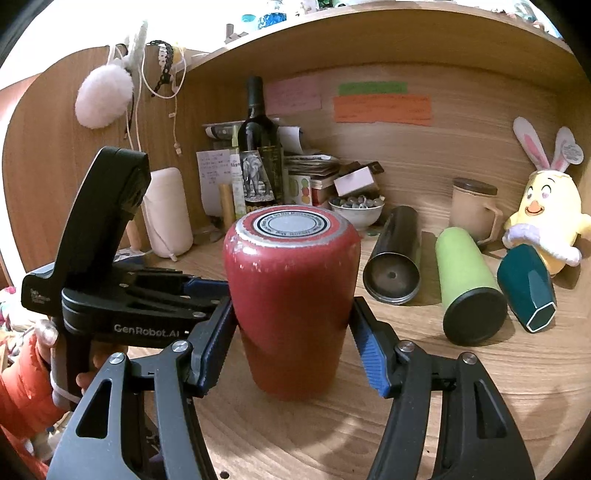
**Question:** Determine the physical width of the red cup. (in cm) Round it. Answer in JSON.
**Answer:** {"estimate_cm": 6}

**Question:** How far into the scene is the red cup, counting from the camera? (in cm) Round it. Answer in JSON.
**Answer:** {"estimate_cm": 8}

**Question:** From where the camera stands, is the white bowl or the tabletop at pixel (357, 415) closer? Answer in JSON.
**Answer:** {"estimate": "tabletop"}

**Question:** what's the real distance the white bowl at pixel (357, 214) to the tabletop
(in cm) Round it. Answer in JSON.
**Answer:** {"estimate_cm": 32}

